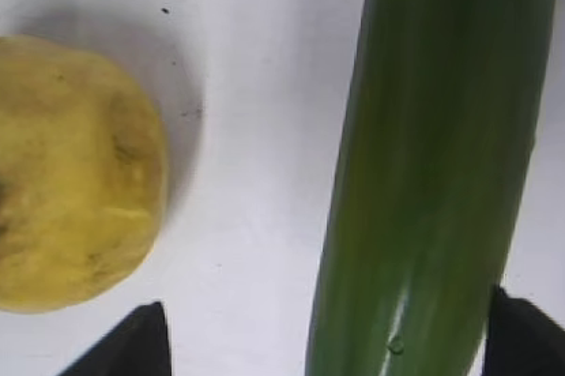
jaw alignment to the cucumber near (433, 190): 2.6 centimeters to the right, 1.1 centimeters up.
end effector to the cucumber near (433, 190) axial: 4.4 centimeters.
